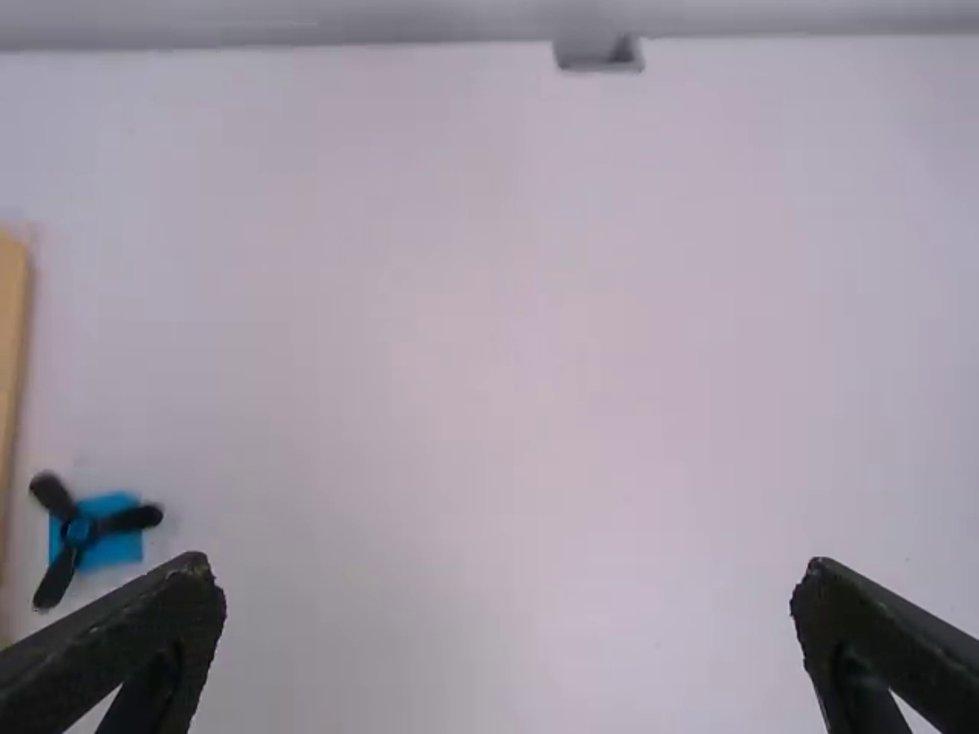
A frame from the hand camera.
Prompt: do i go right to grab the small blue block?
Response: no

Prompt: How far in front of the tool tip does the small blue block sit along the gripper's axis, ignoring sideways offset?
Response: around 5.3 inches

